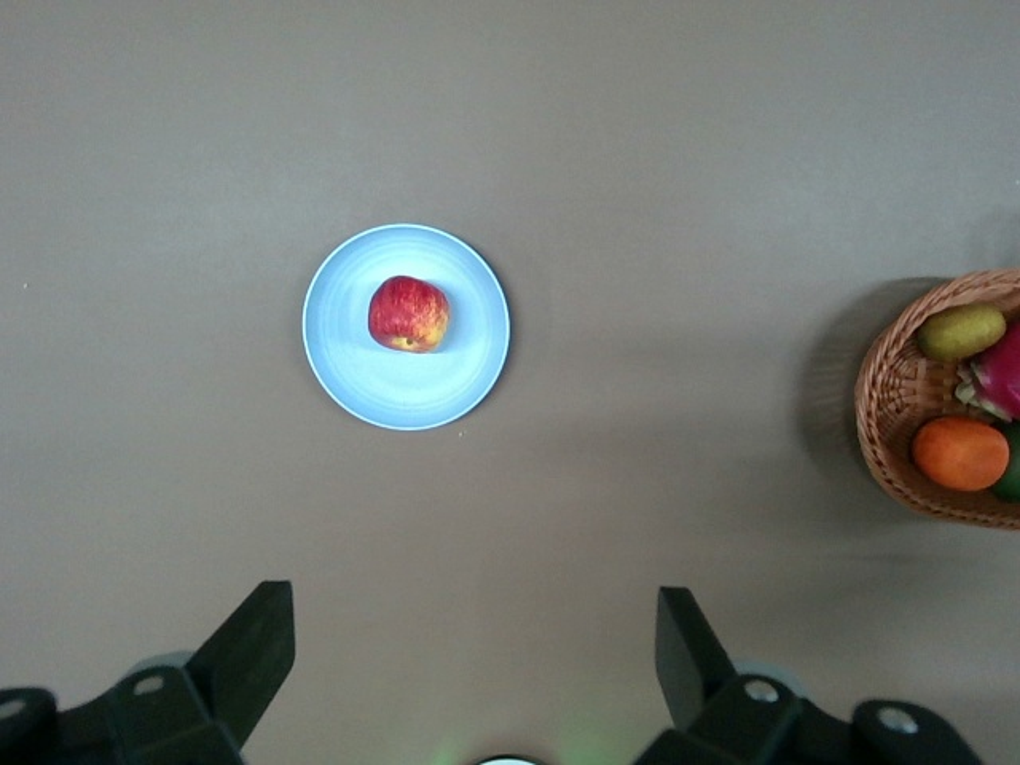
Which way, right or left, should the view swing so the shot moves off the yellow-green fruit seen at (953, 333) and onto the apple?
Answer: Left
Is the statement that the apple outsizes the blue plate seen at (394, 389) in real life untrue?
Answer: Yes
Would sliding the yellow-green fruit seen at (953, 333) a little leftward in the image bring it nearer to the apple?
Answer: Yes
